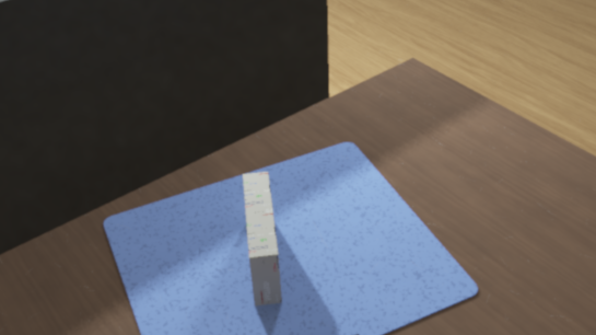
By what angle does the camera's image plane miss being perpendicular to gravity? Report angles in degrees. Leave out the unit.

51

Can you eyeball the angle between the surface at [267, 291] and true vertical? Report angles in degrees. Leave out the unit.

0

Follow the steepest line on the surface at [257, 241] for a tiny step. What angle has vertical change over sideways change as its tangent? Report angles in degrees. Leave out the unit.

0

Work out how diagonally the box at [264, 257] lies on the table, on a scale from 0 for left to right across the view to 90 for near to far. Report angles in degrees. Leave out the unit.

84

